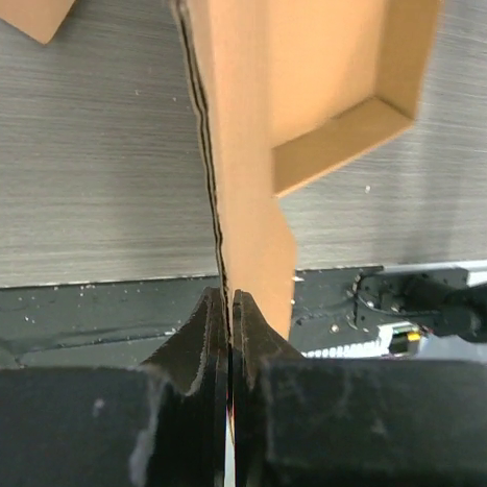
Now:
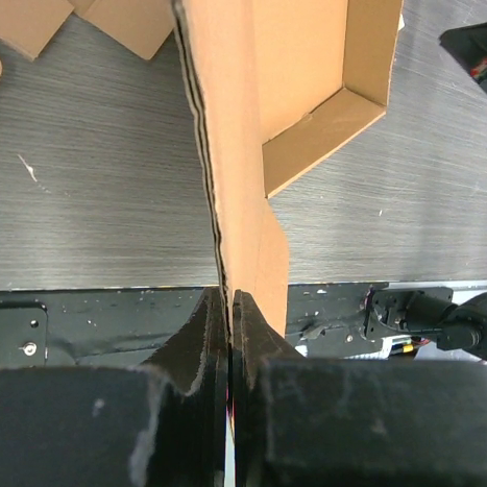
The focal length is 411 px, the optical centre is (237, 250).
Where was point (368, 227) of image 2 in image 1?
[352, 207]
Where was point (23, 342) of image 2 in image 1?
out of view
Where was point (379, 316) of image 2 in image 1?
[368, 303]
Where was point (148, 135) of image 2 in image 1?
[70, 124]
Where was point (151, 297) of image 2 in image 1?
[93, 292]
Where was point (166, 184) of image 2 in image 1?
[96, 174]
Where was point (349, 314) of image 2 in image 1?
[335, 302]
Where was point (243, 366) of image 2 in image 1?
on the gripper
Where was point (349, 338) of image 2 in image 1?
[335, 328]
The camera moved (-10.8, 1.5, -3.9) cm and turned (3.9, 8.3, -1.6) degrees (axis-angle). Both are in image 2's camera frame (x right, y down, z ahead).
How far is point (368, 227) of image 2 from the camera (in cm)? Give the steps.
Same point in image 1: (352, 207)
Lens distortion: small
Without the rotation = (352, 207) rotated by (-3.9, -8.3, 1.6) degrees = (290, 238)
Parallax in x = 290 - 368 = -78 px
Pixels from centre = 290 - 237 = 53 px
Depth = (focal length * move right - pixels from centre * move ahead) / parallax = (411 * (-10.8) - 53 * (-3.9)) / (-78) = (-4438.8 - (-206.7)) / (-78) = -4232.1 / (-78) = 54.3 cm
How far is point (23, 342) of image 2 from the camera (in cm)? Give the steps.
Same point in image 1: out of view, so can't triangulate
Depth ~ 34.2 cm
